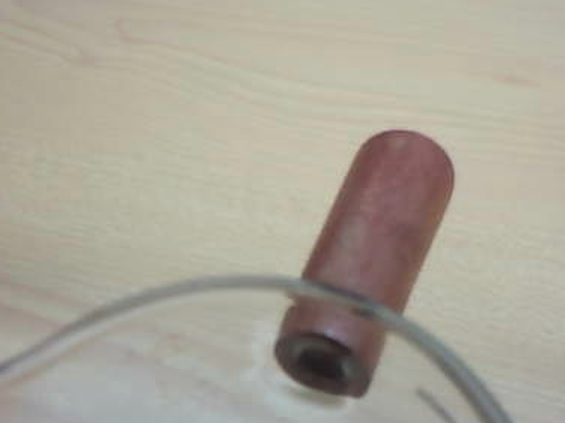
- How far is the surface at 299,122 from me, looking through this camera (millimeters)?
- Maybe 244 mm.
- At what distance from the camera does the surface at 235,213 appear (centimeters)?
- Depth: 20.7 cm.
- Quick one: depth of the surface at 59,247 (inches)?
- It's 7.7 in away.
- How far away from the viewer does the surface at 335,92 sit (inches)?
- 10.2 in or so.
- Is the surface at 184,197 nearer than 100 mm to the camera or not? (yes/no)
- No
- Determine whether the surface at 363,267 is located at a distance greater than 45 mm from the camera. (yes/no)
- Yes
